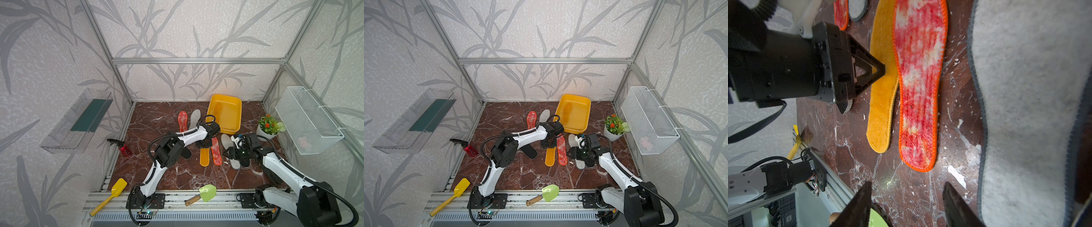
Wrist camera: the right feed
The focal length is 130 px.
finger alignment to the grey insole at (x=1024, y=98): Right by 96 millimetres, up by 52 millimetres.
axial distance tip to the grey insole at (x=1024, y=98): 38 millimetres.
